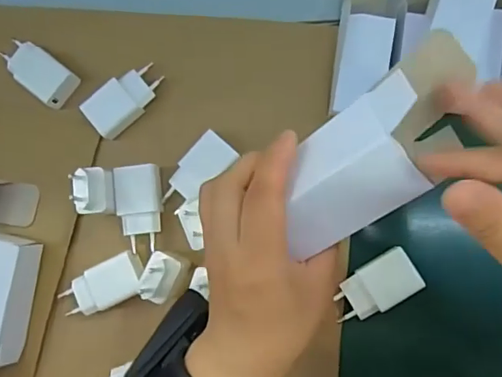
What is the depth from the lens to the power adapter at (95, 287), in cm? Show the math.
Edge pixels: (58, 298), (139, 260)
Physical size across the view: about 8.0 cm
Size in the image = sqrt((139 - 58)^2 + (298 - 260)^2) = 89 px
Focal length: about 500 px
Depth = focal length * physical size / size in the image = 500 * 8.0 / 89 = 44.9 cm
